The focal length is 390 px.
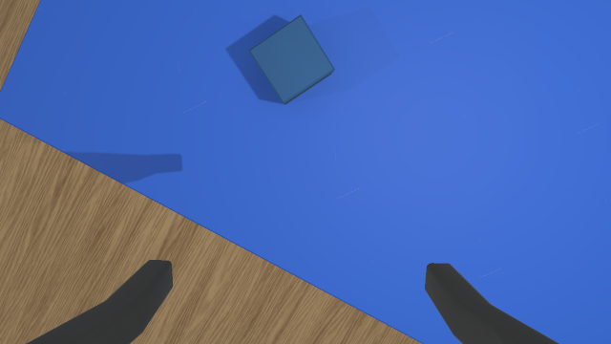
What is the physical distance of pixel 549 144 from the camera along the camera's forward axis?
389 millimetres

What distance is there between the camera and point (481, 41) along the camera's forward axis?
373 mm

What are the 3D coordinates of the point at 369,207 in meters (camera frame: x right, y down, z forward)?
(0.066, 0.037, 0.398)

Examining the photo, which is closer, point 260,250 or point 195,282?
point 260,250

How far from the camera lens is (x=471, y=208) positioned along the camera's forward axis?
399 millimetres

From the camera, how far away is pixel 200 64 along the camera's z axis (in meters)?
0.37

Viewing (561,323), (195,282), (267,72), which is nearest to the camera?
(267,72)

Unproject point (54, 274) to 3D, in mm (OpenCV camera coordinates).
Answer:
(-812, 332, 1262)

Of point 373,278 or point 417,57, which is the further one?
point 373,278

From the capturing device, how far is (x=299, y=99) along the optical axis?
380 mm

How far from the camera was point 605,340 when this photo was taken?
424mm

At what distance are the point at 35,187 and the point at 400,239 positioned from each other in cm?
124.3

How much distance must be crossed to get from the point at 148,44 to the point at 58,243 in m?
1.14

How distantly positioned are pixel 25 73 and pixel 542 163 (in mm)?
515

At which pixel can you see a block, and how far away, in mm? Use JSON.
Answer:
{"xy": [292, 60], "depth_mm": 323}

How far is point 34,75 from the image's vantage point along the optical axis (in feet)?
1.23

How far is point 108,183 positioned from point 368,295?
1.06 meters

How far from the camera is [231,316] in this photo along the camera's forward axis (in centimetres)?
129.2
